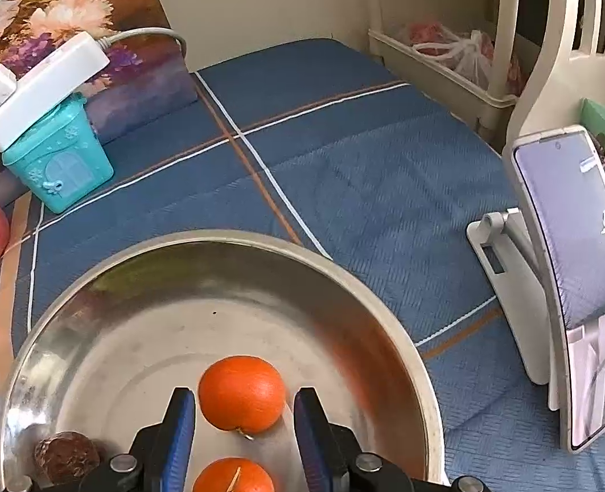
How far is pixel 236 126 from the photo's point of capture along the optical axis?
0.288m

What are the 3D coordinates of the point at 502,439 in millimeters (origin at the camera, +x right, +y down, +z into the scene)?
(107, 89, 136)

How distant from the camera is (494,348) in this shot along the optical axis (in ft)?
0.538

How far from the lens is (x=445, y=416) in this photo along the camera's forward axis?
0.146 metres

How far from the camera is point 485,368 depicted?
15.8cm

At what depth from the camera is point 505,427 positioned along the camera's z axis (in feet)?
0.455

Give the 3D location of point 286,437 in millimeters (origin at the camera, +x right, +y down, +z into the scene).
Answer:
(-5, 89, 146)

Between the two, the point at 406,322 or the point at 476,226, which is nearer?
the point at 406,322

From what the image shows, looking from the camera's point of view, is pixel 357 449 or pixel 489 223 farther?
pixel 489 223

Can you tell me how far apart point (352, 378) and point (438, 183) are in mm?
152

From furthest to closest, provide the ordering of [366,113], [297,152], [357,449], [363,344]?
[366,113], [297,152], [363,344], [357,449]

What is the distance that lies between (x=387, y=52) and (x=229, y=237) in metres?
0.366

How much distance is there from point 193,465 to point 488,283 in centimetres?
19.1

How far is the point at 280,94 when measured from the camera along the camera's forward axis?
314 millimetres

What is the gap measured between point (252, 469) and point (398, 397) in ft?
0.221

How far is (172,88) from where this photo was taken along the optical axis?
12.00 inches

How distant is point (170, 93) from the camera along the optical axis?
1.007ft

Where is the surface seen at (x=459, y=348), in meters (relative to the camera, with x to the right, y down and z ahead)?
(0.084, 0.050, 0.165)

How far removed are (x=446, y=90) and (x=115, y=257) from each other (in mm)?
365

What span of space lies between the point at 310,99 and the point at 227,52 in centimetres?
15.6

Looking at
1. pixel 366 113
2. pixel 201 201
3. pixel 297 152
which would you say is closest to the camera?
pixel 201 201

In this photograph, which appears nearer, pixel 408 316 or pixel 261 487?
pixel 261 487

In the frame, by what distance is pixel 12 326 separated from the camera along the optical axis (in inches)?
7.09
